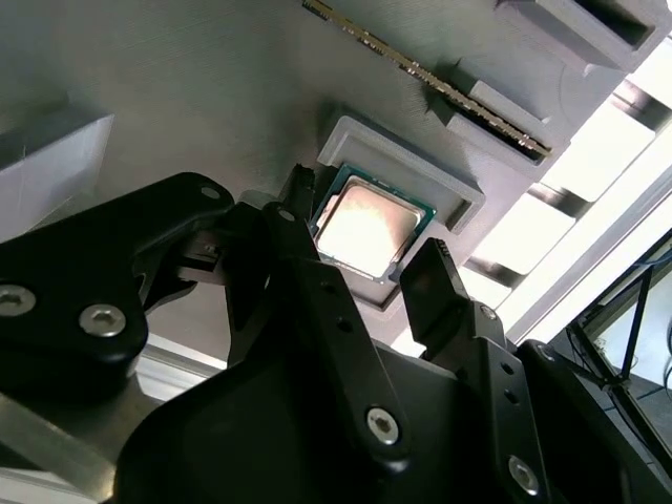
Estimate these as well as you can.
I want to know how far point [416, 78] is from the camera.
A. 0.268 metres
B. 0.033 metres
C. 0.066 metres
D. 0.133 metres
D.
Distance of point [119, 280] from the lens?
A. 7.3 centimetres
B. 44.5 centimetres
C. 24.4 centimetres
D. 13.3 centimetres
A.
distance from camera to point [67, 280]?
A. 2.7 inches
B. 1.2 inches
A.
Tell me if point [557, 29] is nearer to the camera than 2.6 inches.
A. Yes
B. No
B.
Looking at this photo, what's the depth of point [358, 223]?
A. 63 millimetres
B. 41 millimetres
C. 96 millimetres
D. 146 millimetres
D.
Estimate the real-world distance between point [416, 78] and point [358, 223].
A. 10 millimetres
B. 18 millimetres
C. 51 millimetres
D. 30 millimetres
C.
